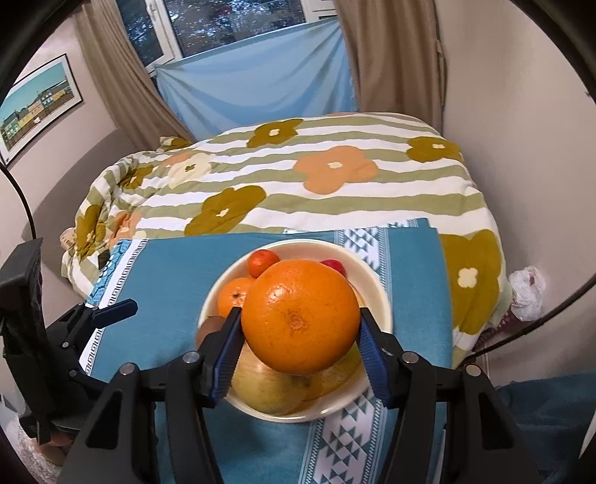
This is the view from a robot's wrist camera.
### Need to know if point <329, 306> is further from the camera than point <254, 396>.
Nope

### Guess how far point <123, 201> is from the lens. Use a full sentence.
Relative to the camera, point <123, 201> sits at a depth of 35.4 inches.

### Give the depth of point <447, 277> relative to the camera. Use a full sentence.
Looking through the camera, point <447, 277> is about 8.9 inches away.

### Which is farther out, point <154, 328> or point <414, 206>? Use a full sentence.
For point <154, 328> versus point <414, 206>, the deeper object is point <414, 206>.

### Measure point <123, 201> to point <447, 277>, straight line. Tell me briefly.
Straight-line distance, point <123, 201> to point <447, 277>: 51.1 inches.

